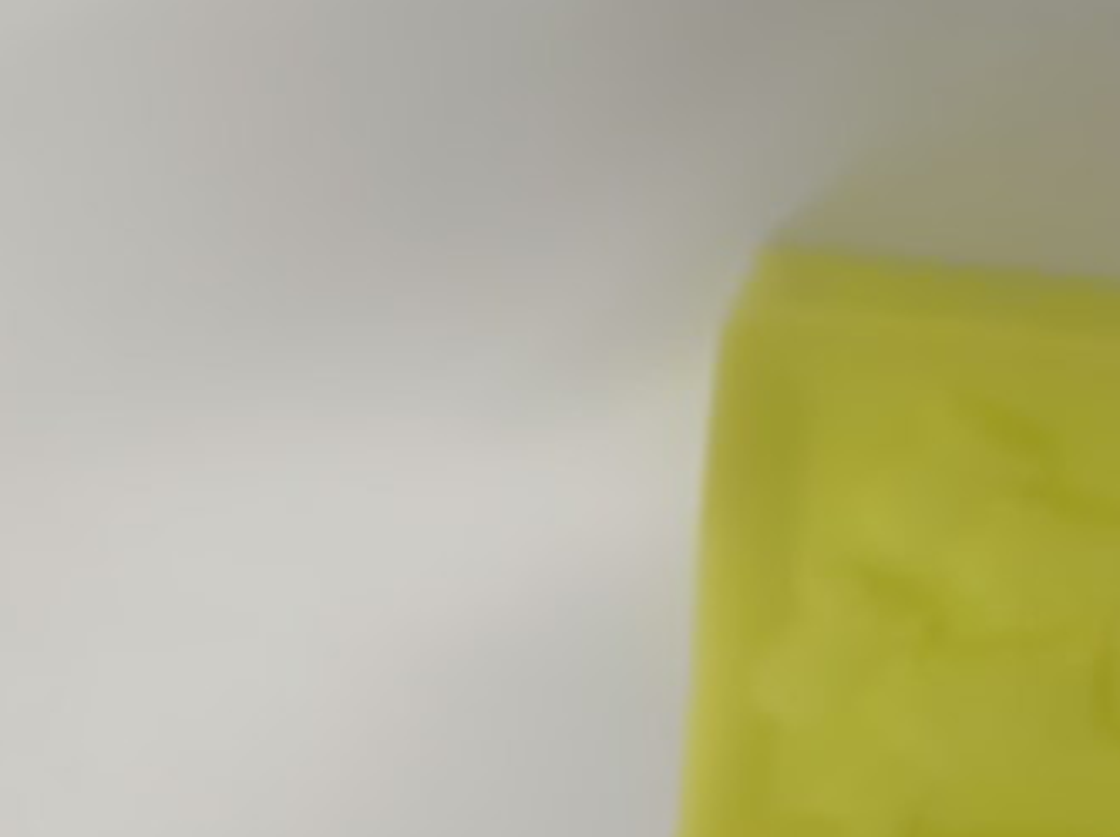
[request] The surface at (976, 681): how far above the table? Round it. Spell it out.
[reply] five centimetres
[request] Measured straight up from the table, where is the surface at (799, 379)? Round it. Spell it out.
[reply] five centimetres
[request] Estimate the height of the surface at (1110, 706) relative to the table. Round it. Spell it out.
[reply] five centimetres
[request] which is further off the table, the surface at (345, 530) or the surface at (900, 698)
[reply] the surface at (900, 698)
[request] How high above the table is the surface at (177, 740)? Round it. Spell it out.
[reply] zero centimetres
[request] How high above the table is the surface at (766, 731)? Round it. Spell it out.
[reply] five centimetres
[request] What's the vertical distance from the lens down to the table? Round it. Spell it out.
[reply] twenty centimetres
